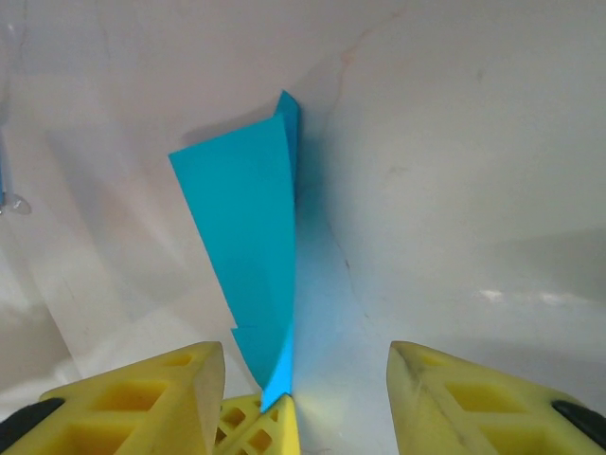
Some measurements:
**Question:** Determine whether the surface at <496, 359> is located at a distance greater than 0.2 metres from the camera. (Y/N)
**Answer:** N

